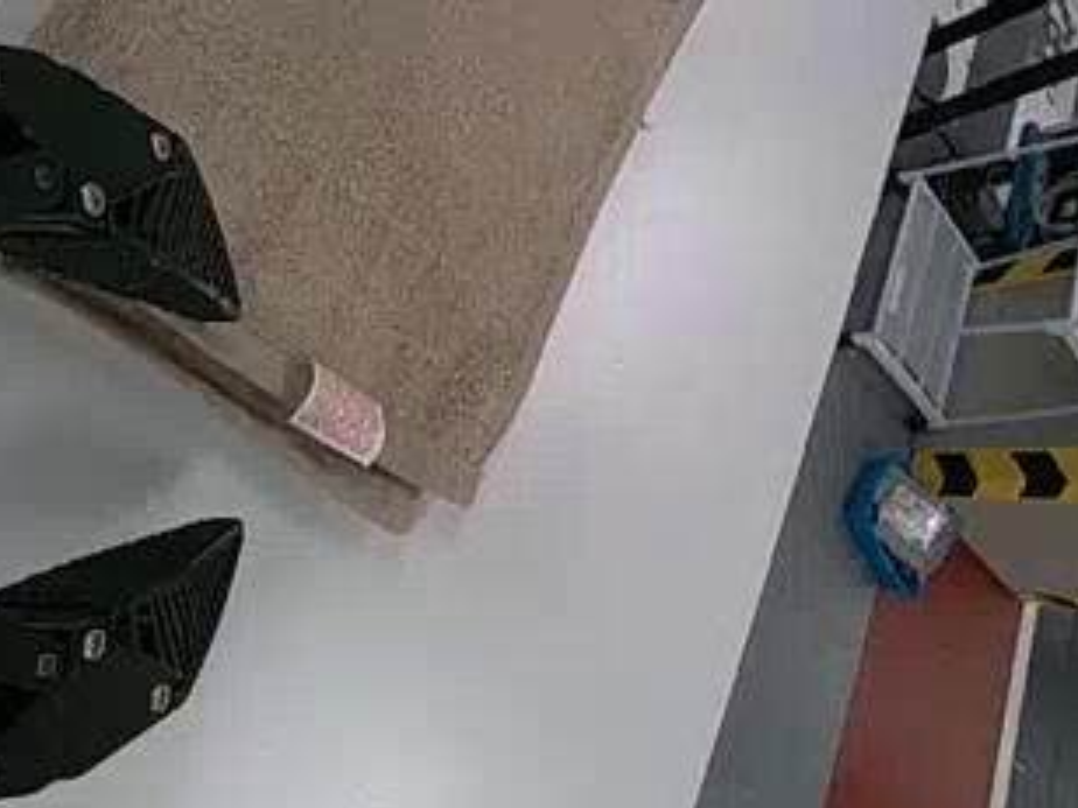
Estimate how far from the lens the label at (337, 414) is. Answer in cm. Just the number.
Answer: 20.9
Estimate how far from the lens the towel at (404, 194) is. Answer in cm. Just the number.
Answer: 24.6
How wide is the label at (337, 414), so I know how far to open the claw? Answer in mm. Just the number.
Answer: 19
